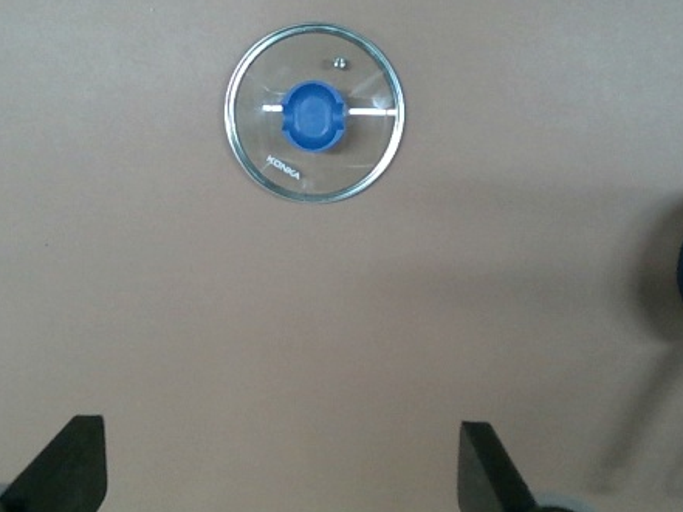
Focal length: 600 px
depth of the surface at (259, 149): 584 millimetres.
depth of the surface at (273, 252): 611 millimetres.
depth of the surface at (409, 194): 601 millimetres.
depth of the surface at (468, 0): 559 millimetres.
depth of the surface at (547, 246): 618 millimetres.
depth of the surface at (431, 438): 666 millimetres.
